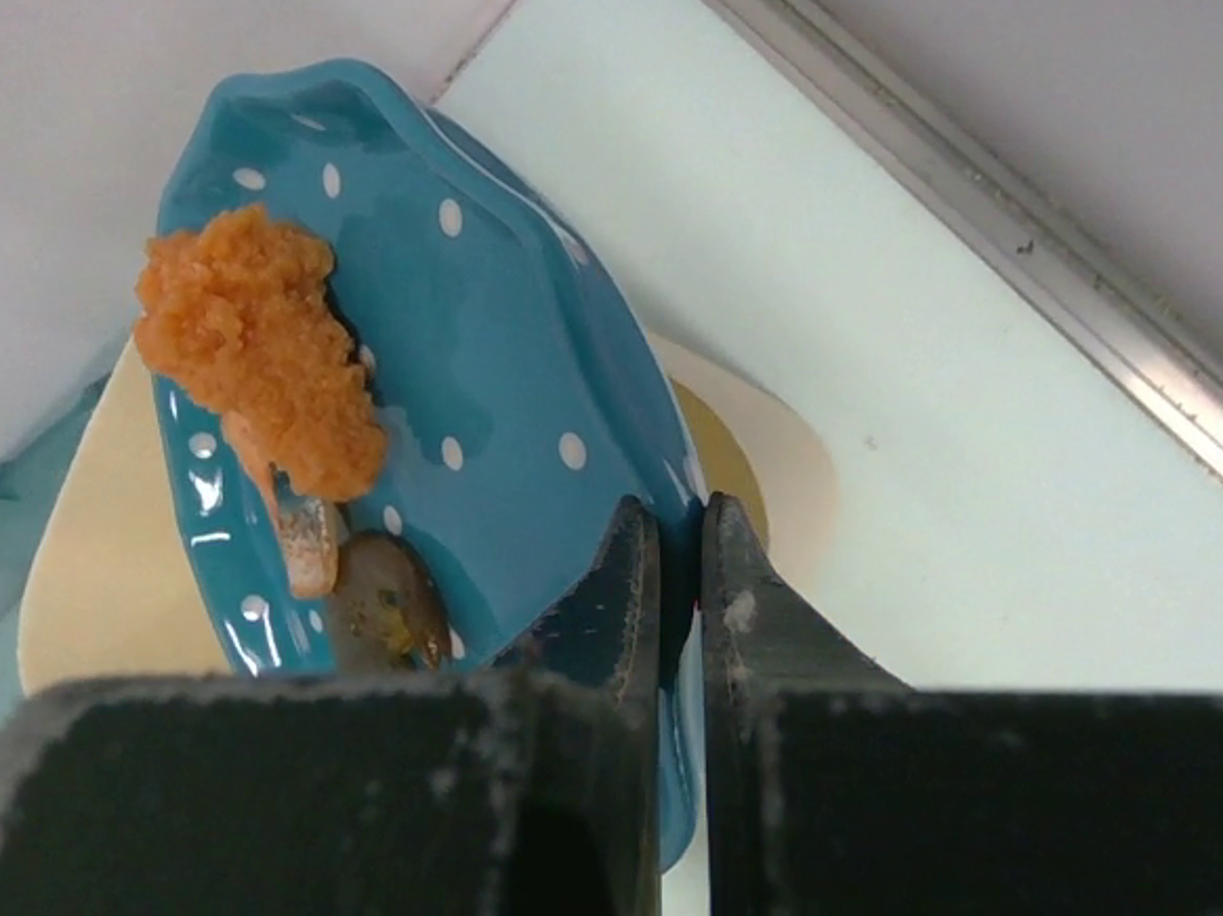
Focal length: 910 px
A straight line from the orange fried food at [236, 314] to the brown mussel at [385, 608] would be 0.072 m long.
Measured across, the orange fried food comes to 0.035 m.
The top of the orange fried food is 0.334 m above the shelf.
